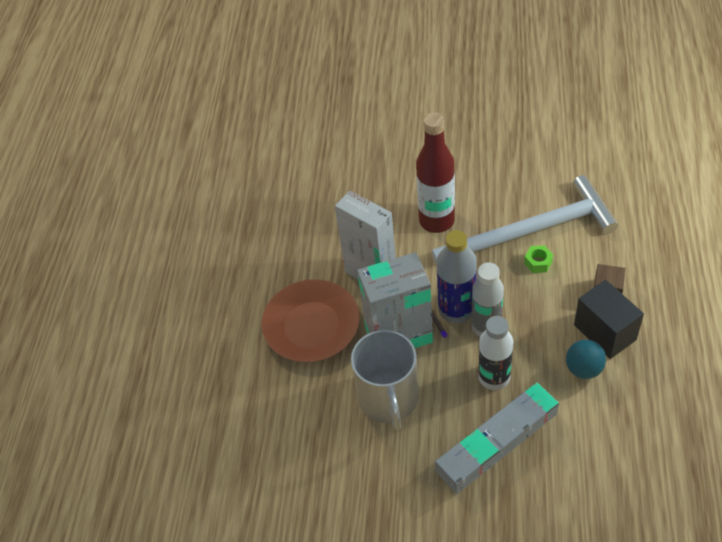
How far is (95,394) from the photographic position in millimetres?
1452

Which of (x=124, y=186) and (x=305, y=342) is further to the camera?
(x=124, y=186)

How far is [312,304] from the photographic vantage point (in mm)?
1512

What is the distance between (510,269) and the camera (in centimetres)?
152.6

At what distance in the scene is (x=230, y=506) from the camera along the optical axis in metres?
1.33

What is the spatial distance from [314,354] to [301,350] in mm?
24

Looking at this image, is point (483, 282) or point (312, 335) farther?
point (312, 335)

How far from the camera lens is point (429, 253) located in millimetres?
1558

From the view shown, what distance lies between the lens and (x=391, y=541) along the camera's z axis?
1279 mm

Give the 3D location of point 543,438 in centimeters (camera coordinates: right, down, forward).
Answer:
(25.7, 23.6, 134.9)

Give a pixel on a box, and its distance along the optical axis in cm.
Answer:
[496, 437], 131.8 cm

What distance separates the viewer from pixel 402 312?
136.7 centimetres

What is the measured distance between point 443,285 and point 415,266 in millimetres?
75

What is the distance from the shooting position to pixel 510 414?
1337 mm

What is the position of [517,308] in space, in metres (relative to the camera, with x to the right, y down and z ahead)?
(0.242, 0.058, 1.481)

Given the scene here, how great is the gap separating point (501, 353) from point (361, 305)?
0.28 meters

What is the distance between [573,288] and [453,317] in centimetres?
19.7

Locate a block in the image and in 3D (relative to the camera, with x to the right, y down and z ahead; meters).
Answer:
(608, 318), at (0.354, 0.068, 1.373)

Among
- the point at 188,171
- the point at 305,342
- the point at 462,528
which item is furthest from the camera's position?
the point at 188,171
